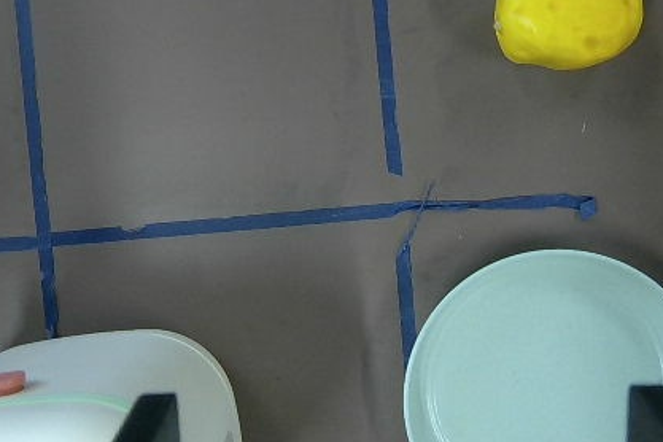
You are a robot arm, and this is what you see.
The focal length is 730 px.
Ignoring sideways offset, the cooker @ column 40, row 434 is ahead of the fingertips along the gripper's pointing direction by 16.3 centimetres.
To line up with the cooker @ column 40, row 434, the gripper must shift left.
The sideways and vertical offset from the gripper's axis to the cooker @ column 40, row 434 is 14.9 centimetres left and 9.0 centimetres down.
